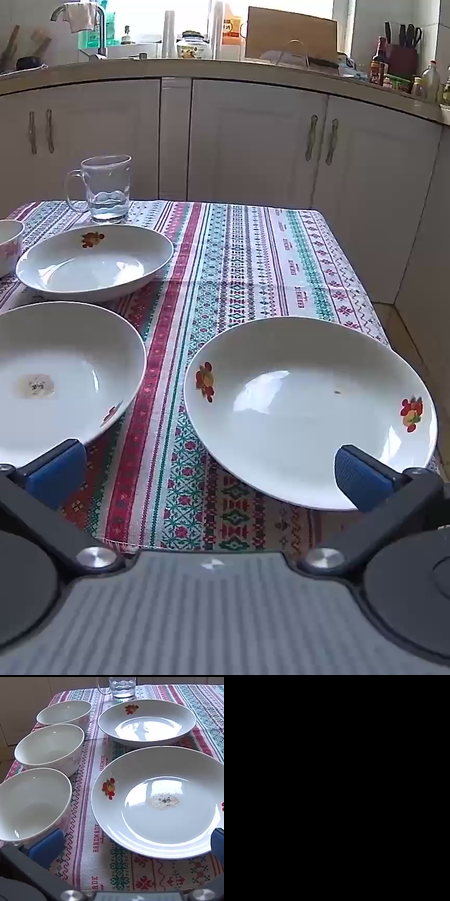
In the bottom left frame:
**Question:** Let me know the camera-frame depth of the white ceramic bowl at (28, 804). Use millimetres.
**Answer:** 281 millimetres

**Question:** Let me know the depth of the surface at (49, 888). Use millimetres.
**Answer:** 66 millimetres

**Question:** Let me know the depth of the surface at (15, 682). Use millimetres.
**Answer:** 1069 millimetres

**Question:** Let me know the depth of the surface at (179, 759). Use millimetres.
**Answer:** 314 millimetres

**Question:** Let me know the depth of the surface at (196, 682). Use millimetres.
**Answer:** 1051 millimetres

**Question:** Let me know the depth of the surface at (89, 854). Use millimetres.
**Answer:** 245 millimetres

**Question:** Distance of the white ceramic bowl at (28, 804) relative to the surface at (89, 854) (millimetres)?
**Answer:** 105 millimetres

